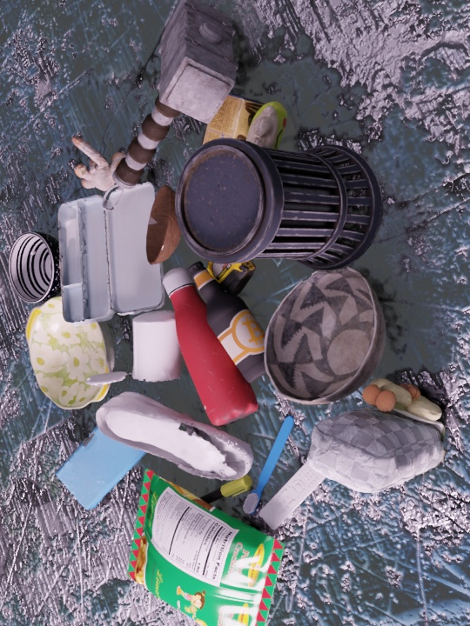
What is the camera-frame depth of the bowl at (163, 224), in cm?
115.6
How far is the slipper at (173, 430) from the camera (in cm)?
118.5
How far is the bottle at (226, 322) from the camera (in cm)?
111.0
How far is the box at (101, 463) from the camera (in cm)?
132.4
